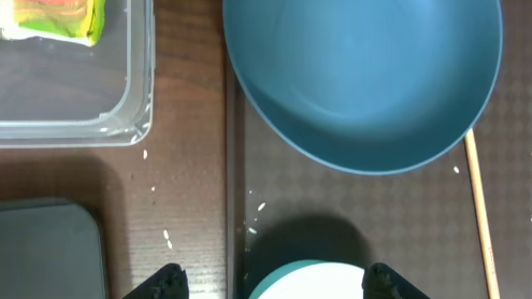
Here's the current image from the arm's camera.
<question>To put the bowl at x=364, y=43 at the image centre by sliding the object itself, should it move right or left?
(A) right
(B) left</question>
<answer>(B)</answer>
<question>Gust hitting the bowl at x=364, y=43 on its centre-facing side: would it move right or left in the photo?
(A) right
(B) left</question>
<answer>(A)</answer>
